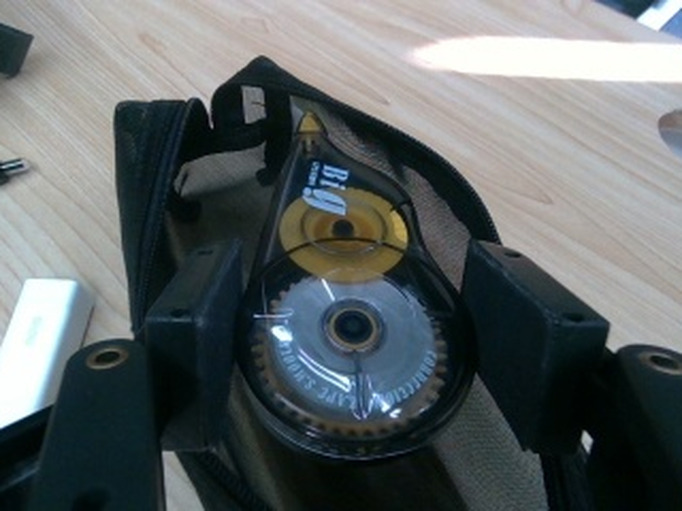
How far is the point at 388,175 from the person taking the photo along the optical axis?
0.130 meters

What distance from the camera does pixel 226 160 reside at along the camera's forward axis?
21.6cm

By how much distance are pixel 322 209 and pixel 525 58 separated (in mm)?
239

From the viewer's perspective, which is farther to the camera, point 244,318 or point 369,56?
point 369,56

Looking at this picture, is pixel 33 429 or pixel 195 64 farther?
pixel 195 64

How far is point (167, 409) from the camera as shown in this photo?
0.071 metres

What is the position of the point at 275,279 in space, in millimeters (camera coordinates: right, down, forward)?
(-14, 5, 95)

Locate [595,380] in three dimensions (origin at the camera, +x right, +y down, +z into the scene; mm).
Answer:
(39, 19, 73)

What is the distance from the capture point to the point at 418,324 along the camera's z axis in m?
0.092

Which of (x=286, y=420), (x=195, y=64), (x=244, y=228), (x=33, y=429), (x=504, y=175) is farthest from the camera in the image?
(x=195, y=64)

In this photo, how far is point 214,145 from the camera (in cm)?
18.7

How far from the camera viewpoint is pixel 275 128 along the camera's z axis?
192 mm

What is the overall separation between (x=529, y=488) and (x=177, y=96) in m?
0.236

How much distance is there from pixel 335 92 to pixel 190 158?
10.5 centimetres

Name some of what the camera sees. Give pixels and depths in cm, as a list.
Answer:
- pouch (165,182): 11.9 cm
- correction tape dispenser (339,320): 9.1 cm

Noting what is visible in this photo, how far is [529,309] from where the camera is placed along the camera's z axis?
78 millimetres

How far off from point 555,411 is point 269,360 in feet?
0.161

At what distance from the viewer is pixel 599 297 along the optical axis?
205mm
